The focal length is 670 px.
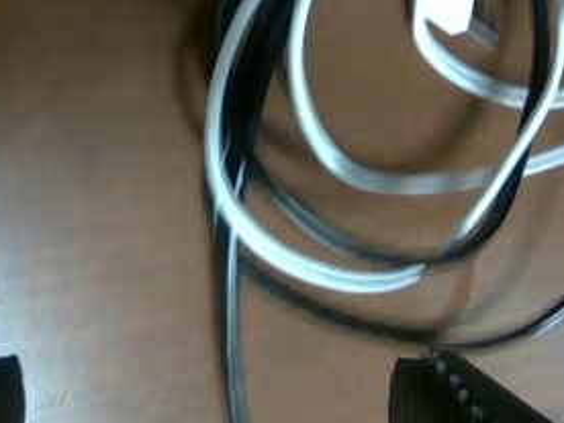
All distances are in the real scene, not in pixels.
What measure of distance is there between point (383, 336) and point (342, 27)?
3.69 inches

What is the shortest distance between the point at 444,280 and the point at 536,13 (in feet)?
0.275

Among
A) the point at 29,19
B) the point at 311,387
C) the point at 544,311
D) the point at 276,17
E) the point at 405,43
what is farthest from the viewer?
the point at 544,311

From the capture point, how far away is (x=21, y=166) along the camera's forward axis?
0.427 ft

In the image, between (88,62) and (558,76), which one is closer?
(88,62)

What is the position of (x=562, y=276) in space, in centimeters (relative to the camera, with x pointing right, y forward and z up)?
(9.8, 24.8, -2.2)

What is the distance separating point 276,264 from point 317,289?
0.056ft

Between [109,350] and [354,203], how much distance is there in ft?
0.244

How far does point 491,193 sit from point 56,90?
0.137 m

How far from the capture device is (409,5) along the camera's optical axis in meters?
0.171

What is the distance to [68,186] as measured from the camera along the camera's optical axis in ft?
0.449

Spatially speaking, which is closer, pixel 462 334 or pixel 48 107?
pixel 48 107

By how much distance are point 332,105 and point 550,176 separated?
0.095 meters

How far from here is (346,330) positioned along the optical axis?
0.196 meters

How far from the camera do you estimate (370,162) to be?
18.2 cm

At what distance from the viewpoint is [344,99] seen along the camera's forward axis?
170mm

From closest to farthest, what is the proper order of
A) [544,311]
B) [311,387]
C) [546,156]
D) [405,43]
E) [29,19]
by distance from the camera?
[29,19] → [405,43] → [311,387] → [546,156] → [544,311]

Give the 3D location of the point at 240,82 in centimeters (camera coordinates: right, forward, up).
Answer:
(-1.0, 14.9, 2.9)

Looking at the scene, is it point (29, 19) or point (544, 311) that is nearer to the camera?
point (29, 19)

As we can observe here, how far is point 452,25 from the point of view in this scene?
18.0cm

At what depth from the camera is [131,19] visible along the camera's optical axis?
0.436 feet

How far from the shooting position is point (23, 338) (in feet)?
0.467

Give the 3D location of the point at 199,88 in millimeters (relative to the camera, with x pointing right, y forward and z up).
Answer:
(-19, 146, 28)
